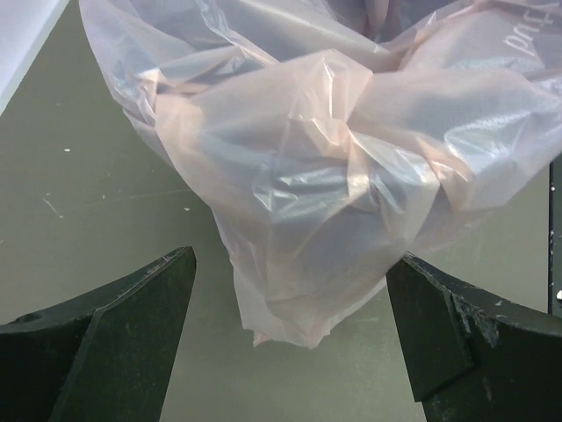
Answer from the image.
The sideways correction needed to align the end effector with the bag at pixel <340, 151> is 16mm right.
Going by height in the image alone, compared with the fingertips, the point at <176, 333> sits lower.
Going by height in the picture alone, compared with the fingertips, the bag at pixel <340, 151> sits higher.
